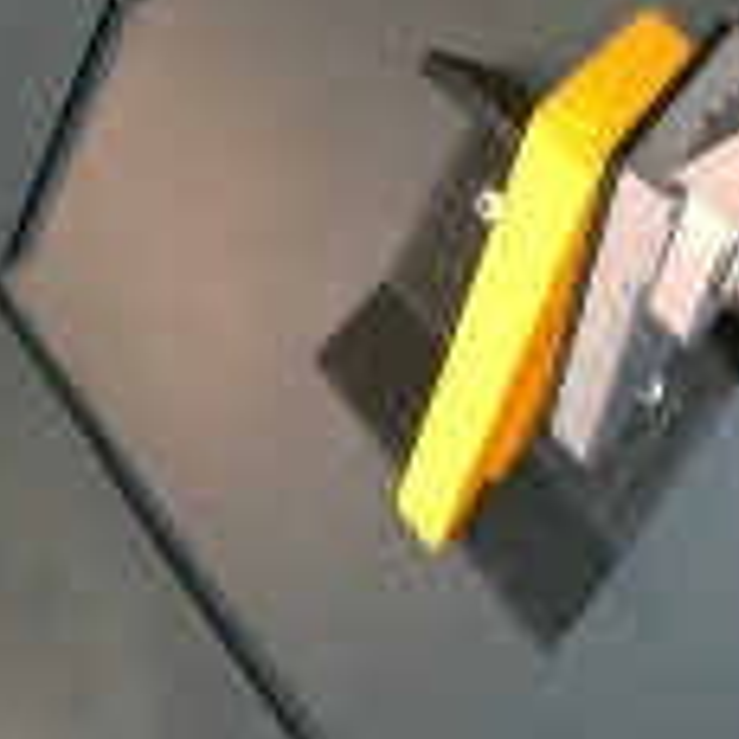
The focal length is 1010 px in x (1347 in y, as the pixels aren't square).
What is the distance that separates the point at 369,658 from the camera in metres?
0.431

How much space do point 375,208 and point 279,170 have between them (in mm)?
47

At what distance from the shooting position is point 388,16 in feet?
1.309

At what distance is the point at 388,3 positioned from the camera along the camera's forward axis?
398 mm

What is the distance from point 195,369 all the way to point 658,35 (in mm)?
257

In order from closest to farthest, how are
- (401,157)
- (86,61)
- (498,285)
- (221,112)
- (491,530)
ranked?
1. (498,285)
2. (491,530)
3. (401,157)
4. (221,112)
5. (86,61)

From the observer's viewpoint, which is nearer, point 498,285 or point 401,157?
point 498,285

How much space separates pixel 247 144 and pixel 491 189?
0.117 m

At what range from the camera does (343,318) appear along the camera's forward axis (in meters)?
0.421

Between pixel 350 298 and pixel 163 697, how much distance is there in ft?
0.516

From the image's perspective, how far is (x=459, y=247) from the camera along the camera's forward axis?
0.389 metres

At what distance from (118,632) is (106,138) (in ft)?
0.569

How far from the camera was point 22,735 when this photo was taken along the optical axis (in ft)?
1.418

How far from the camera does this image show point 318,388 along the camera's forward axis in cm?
43.0

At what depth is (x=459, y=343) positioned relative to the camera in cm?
29.6

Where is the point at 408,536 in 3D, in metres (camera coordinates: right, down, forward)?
(0.015, 0.051, 0.418)

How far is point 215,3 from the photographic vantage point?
0.434 meters

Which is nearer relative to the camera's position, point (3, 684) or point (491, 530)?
point (491, 530)

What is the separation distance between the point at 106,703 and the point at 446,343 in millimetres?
194

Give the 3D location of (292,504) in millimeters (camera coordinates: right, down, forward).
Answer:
(-34, 44, 441)

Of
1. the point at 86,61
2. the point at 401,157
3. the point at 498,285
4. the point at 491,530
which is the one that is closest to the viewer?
the point at 498,285

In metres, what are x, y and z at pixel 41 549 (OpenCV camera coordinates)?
(-0.153, 0.063, 0.461)

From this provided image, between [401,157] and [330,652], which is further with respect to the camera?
[330,652]
